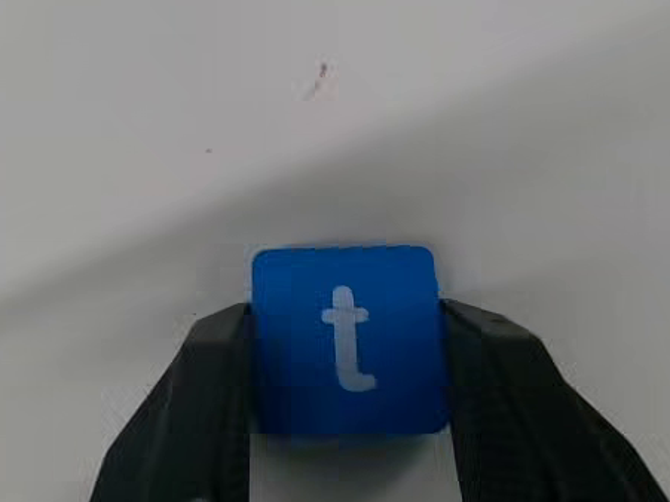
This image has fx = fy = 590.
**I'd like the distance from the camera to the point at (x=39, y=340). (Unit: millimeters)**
Depth: 109 mm.

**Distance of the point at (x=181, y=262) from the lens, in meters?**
Roughly 0.117 m.

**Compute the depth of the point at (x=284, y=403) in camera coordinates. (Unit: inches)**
3.6 in.

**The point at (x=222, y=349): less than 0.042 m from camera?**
No.

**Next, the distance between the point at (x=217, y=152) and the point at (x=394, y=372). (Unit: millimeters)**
62 mm

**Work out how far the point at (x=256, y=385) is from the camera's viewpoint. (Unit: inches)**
Looks like 3.6 in.

